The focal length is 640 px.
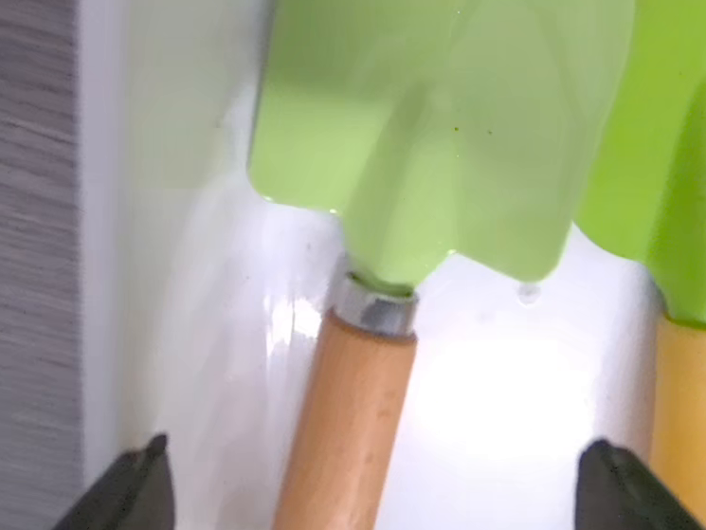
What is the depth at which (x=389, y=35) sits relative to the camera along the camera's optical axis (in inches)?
4.79

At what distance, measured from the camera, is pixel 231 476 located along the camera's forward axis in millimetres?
173

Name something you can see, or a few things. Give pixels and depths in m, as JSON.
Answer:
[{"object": "wooden-handled shovel", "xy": [450, 26], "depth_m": 0.120}]

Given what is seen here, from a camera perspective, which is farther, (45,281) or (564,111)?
(45,281)

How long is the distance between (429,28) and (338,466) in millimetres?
90

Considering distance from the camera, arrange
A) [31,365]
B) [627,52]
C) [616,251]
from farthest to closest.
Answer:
[31,365] > [616,251] > [627,52]

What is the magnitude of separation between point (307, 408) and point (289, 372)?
0.01 metres

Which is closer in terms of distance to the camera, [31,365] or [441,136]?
[441,136]

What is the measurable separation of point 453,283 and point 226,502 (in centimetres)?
7.9

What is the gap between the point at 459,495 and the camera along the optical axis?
0.18m

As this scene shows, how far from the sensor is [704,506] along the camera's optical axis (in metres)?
0.16

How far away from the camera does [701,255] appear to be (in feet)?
0.46

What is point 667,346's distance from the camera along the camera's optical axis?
0.500 feet

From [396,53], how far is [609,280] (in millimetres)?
73

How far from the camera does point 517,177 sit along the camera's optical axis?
132 mm

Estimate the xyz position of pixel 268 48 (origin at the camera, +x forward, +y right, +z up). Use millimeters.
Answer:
(128, -18, 43)

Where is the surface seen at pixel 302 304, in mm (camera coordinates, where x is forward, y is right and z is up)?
(157, -12, -7)

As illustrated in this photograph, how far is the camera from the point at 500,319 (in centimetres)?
15.8
